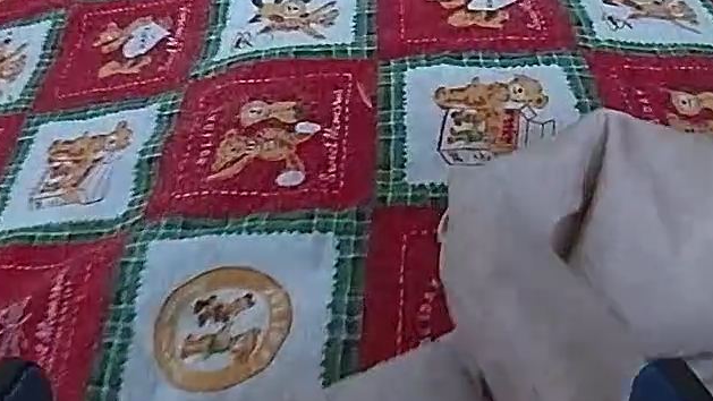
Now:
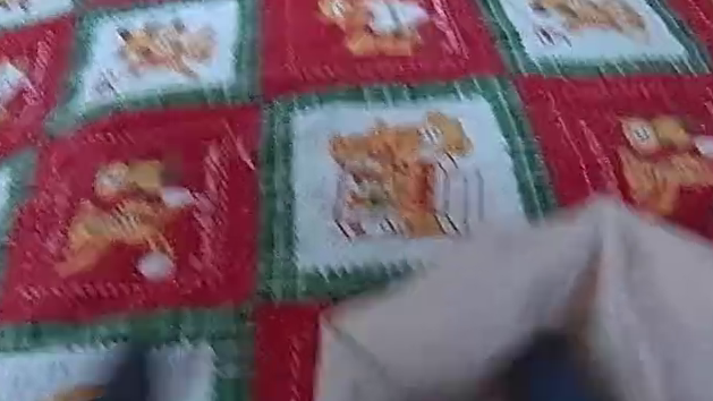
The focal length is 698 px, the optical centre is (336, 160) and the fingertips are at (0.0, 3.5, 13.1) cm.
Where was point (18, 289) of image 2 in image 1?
[171, 192]
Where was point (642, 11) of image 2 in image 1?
[695, 8]
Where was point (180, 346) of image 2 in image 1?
[311, 235]
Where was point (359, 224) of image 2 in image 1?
[457, 153]
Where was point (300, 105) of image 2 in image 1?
[411, 64]
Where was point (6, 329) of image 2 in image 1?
[160, 221]
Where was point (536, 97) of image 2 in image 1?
[602, 69]
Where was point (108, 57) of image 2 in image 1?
[243, 19]
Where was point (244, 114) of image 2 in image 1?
[363, 68]
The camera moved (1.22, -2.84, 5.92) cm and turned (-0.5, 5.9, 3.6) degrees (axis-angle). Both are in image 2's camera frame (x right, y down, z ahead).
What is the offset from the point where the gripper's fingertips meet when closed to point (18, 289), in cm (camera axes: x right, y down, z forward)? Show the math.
Match in image 1: (171, 192)
Lens distortion: too large to triangulate
Depth ≈ 22.6 cm
Right of the camera ≈ -11.3 cm
Down from the camera ≈ 4.6 cm
Offset = (right, down, depth) - fingertips = (-11.3, 4.6, 22.6) - (0.0, 3.5, 13.1) = (-11.3, 1.1, 9.5) cm
Is that point where the fingertips would close? no
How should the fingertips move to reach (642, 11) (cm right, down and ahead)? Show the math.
Match in image 1: (695, 8)
Lens distortion: too large to triangulate
Depth ≈ 30.0 cm
Right of the camera ≈ 14.3 cm
Down from the camera ≈ -7.0 cm
Offset = (right, down, depth) - fingertips = (14.3, -7.0, 30.0) - (0.0, 3.5, 13.1) = (14.3, -10.5, 16.9) cm
Is that point where the fingertips would close? no
